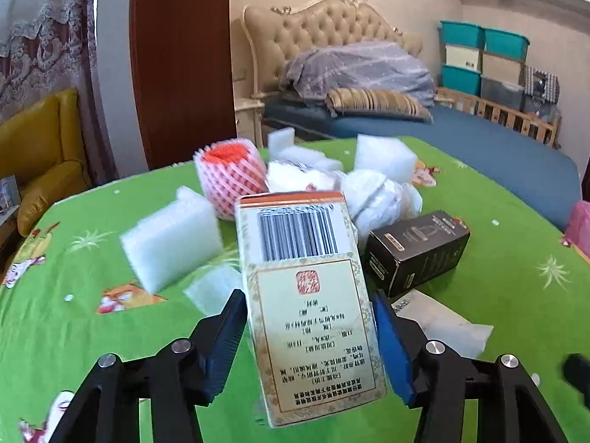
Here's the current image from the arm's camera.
Accounting for perspective, the smaller of the barcode located at (297, 232) and the white foam block located at (176, 238) is the barcode.
from the camera's view, the barcode located at (297, 232) is, relative to the white foam block located at (176, 238), on the right.
The translation of the black box located at (404, 254) that puts it where the white foam block located at (176, 238) is, in camera coordinates, is 170 millimeters left, 10 millimeters up and 17 millimeters forward.
the barcode located at (297, 232) is the destination; in depth from the camera, the white foam block located at (176, 238) goes closer
